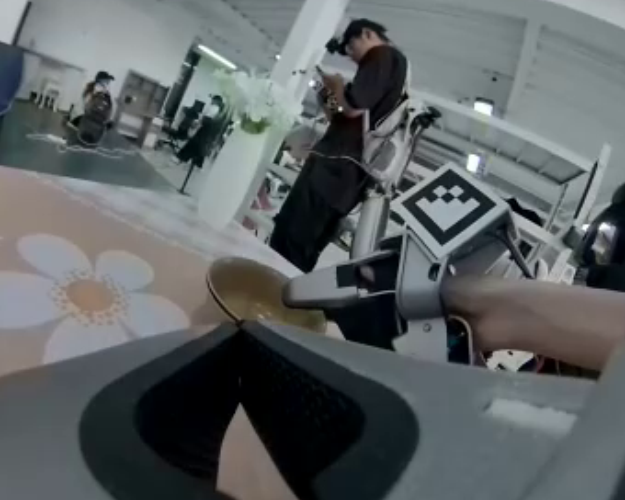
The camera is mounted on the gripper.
**Question:** Give me the range from the camera to the point at [144, 11].
**Answer:** Approximately 8.8 ft.

**Question:** Give me the range from the camera to the point at [366, 188].
**Answer:** Approximately 3.9 ft.

**Question:** Give me the range from the camera to the point at [295, 46].
**Answer:** Approximately 5.7 ft.

**Question:** Give me the range from the camera to the point at [98, 217].
**Answer:** Approximately 0.9 ft.

**Question:** Give me the range from the camera to the point at [236, 63].
**Answer:** Approximately 13.3 ft.

**Question:** Give me the range from the camera to the point at [309, 219].
**Answer:** Approximately 4.0 ft.

